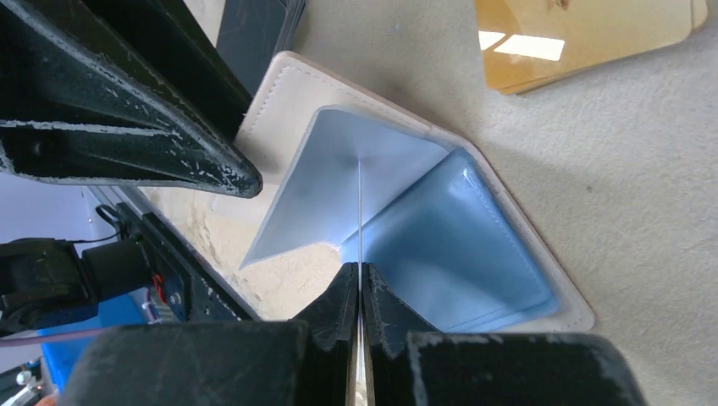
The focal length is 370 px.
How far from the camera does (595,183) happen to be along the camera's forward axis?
122 millimetres

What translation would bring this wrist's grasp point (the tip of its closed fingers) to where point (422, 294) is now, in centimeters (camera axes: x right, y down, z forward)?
(2.8, 1.4, 2.3)

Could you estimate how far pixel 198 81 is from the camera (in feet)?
0.448

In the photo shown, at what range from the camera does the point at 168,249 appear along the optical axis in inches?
16.28

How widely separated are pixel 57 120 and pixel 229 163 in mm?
52

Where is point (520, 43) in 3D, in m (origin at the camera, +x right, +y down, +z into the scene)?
(0.049, -0.053, 0.117)

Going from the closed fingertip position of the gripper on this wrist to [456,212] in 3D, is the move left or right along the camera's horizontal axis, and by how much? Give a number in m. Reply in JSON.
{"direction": "right", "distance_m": 0.038}

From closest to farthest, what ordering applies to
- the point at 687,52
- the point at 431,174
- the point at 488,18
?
1. the point at 687,52
2. the point at 488,18
3. the point at 431,174

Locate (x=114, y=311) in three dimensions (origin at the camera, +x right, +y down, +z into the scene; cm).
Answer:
(-36.9, 15.2, 53.4)

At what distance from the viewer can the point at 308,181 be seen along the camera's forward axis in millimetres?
139

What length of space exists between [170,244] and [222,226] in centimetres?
13.3

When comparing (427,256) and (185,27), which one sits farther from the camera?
(427,256)

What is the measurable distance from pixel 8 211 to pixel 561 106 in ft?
2.470

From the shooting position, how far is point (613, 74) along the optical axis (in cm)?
11.1

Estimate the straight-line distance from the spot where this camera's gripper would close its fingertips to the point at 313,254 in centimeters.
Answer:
9.5

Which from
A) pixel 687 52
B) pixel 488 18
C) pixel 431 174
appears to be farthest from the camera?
pixel 431 174

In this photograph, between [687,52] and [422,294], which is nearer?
[687,52]

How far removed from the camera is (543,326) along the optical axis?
0.478ft

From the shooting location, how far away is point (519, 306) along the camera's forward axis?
0.460 feet

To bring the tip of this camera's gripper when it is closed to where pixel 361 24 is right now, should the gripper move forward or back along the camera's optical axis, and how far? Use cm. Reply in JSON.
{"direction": "forward", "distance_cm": 2.1}

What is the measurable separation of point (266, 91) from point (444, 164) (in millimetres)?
73

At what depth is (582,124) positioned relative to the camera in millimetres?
120

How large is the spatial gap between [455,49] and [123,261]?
42.6 centimetres

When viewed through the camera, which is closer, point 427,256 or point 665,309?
point 665,309

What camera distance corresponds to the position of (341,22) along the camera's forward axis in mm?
176

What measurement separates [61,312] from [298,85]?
15.54 inches

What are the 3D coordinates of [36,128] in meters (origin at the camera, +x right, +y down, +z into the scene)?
(-0.108, -0.026, 0.119)
